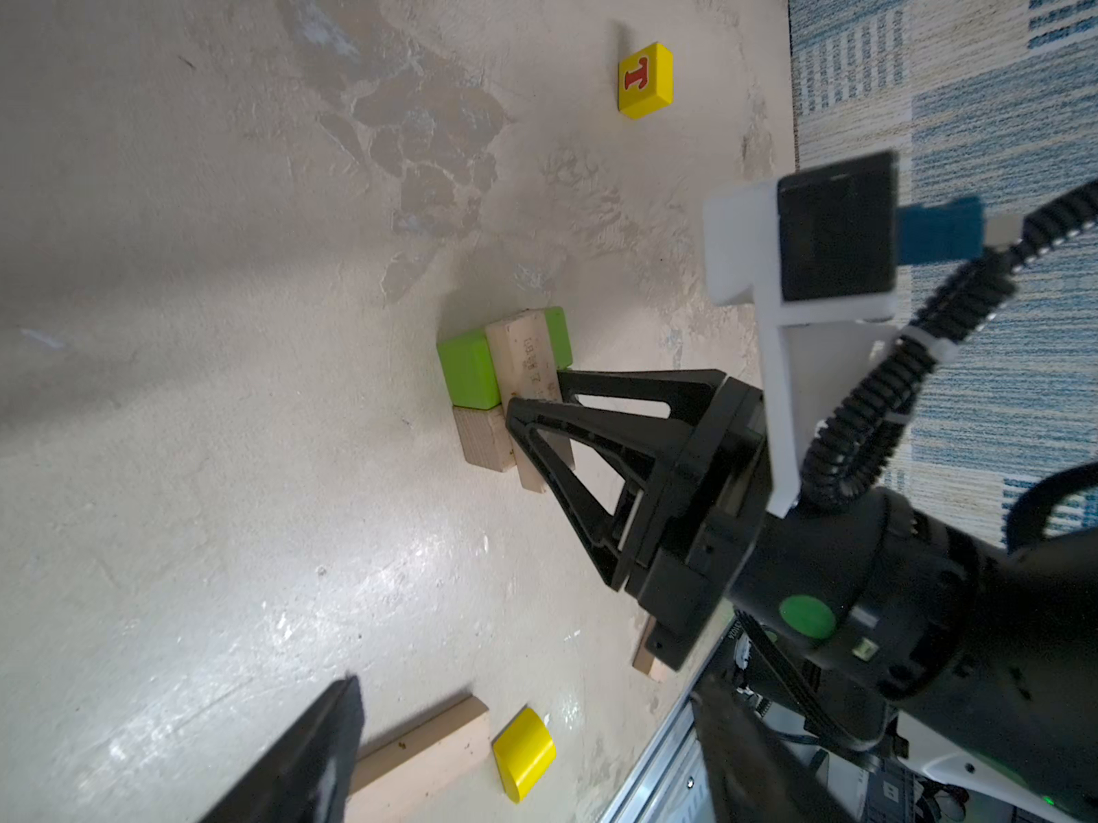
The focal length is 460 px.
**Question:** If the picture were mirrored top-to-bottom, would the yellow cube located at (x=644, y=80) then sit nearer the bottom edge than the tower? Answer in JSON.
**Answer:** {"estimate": "yes"}

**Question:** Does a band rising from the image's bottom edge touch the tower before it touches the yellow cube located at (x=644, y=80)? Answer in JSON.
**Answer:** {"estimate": "yes"}

